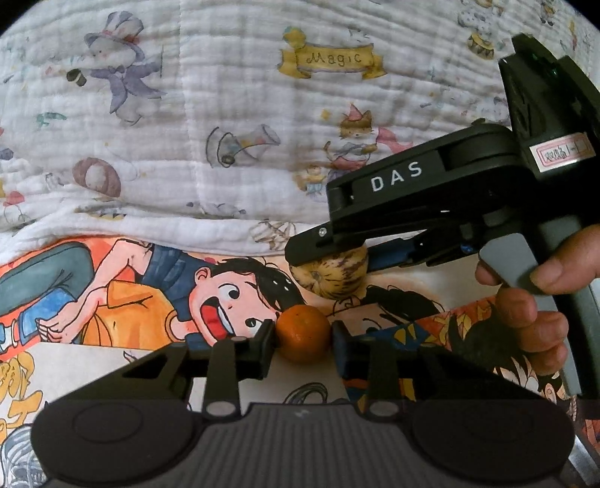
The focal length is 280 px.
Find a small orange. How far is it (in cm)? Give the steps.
Pixel: (304, 332)
Endpoints: (303, 304), (303, 364)
Apparent span = 364 − 304 = 60 px
Real span ≈ 3.4 cm
Distance from the camera = focal length × real span ÷ apparent span = 280 × 3.4 ÷ 60 = 15.9 cm
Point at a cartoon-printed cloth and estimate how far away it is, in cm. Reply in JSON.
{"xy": [113, 300], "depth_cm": 14.9}
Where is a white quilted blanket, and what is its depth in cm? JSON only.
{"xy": [225, 113], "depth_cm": 14.3}
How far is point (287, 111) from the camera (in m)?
0.152
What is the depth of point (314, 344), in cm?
14.7
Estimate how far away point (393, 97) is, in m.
0.163
